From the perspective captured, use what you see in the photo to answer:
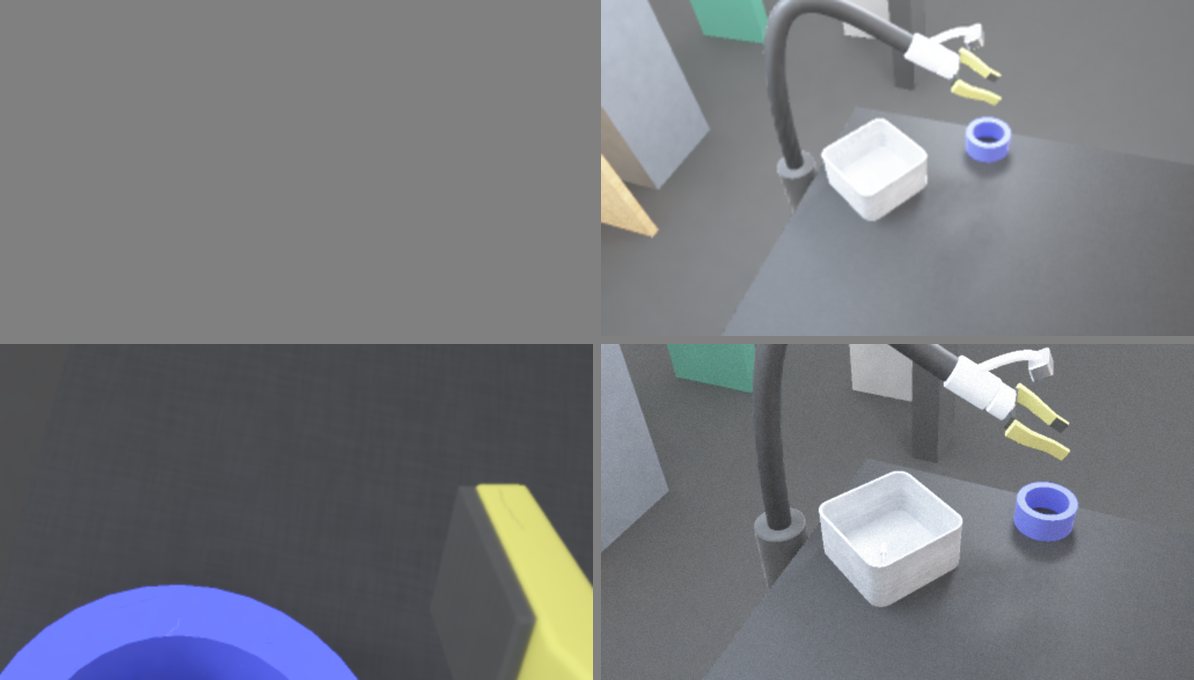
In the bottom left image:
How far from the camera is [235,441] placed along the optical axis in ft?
1.056

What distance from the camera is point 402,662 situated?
0.980ft

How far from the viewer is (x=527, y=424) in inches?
13.57

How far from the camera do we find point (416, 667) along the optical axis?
29.9cm

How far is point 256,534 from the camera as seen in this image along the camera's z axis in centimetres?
30.8
